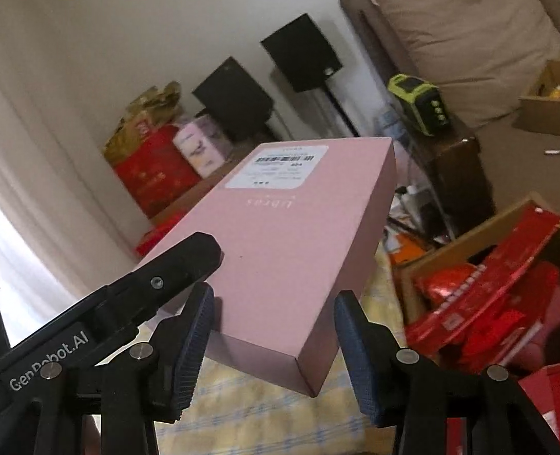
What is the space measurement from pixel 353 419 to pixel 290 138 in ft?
3.730

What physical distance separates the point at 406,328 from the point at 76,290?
740mm

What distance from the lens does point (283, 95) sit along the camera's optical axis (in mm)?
1140

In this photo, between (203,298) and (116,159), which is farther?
(116,159)

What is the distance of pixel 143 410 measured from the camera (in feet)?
0.194

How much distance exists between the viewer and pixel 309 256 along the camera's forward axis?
0.469ft

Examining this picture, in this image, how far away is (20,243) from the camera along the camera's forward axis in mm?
583

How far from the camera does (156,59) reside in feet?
3.505

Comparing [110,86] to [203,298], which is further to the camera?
[110,86]

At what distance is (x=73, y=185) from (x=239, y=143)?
53.9 cm

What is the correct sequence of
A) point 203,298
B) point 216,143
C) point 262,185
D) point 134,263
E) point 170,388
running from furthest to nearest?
1. point 216,143
2. point 134,263
3. point 262,185
4. point 203,298
5. point 170,388

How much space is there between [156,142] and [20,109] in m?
0.457

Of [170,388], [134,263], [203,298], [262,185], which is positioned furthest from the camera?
[134,263]

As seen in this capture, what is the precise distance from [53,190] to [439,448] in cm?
91.4

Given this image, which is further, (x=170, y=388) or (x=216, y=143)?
(x=216, y=143)

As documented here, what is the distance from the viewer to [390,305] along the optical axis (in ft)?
1.068

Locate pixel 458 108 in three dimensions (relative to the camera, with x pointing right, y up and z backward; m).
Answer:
(0.474, 0.307, -0.698)

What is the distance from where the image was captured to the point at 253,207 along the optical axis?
18.3 cm

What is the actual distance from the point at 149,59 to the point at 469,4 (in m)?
1.164

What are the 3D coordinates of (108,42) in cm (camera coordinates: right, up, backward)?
(-72.2, 76.6, -101.7)

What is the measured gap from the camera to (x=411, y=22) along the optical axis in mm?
684

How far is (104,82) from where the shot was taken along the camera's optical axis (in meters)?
1.093

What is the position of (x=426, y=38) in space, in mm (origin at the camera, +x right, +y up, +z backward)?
(402, 501, -675)
